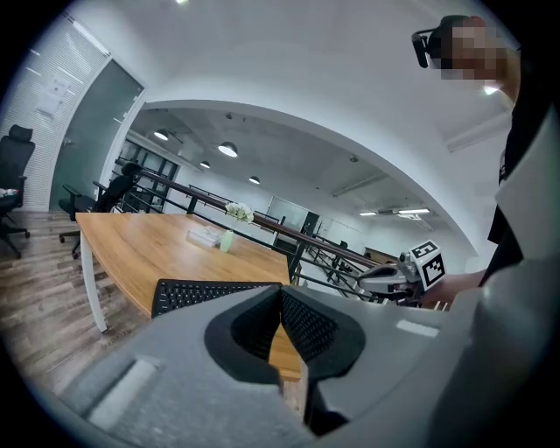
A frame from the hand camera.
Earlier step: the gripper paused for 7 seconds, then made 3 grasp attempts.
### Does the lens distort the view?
Yes, the wide-angle fisheye lens bends the scene and darkens the corners.

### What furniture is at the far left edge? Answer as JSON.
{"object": "black office chair"}

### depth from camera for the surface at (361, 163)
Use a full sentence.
Seen from the camera, the surface at (361, 163) lies at a depth of 127.6 inches.

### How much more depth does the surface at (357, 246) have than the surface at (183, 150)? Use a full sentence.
From the camera, the surface at (357, 246) is more distant than the surface at (183, 150) by 67.0 inches.

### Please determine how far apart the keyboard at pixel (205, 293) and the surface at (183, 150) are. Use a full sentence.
From the keyboard at pixel (205, 293) to the surface at (183, 150) it is 249.3 inches.

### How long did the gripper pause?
7 seconds

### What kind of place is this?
It is an office-like room with a wood-look floor and a glass partition.

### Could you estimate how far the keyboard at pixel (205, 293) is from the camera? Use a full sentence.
The distance from the camera to the keyboard at pixel (205, 293) is 12.6 inches.

